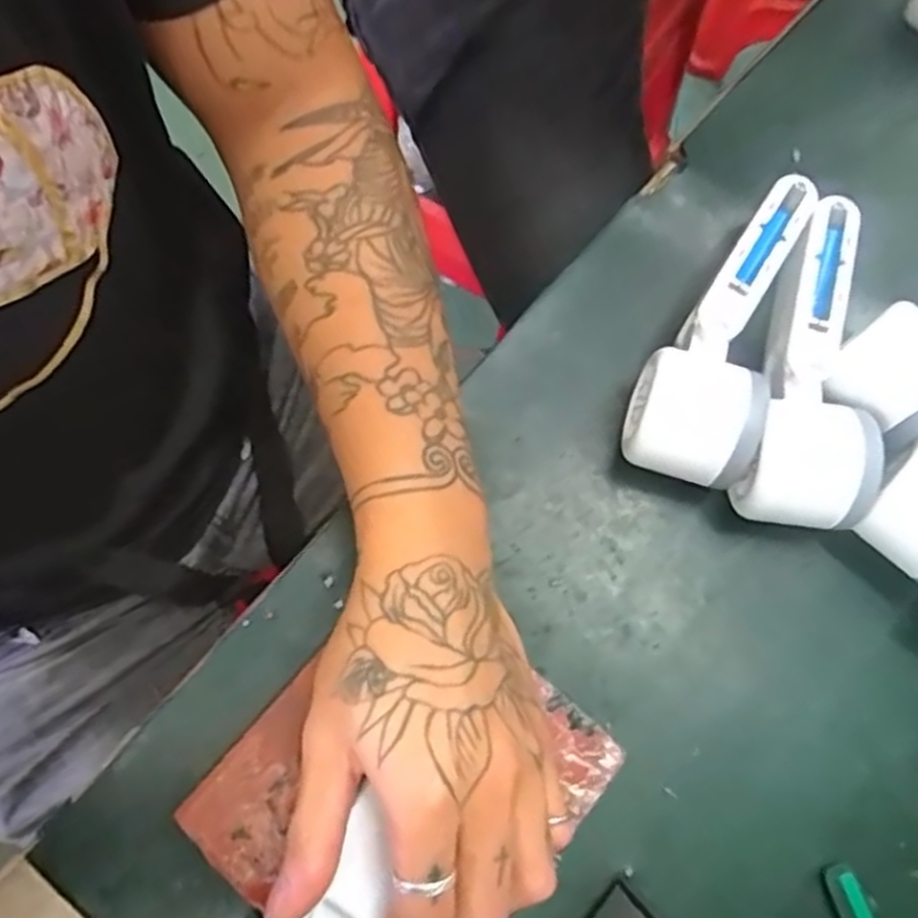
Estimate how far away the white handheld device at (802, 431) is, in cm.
38.0
